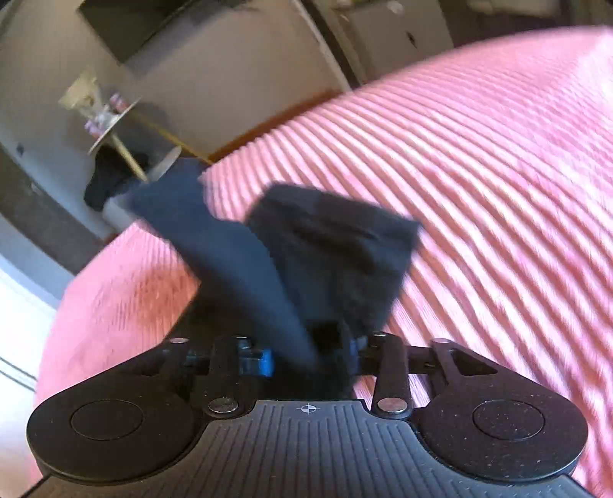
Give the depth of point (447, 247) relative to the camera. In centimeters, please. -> about 16.4 cm
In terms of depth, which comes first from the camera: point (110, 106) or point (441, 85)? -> point (441, 85)
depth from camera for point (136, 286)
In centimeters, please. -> about 34.5 cm
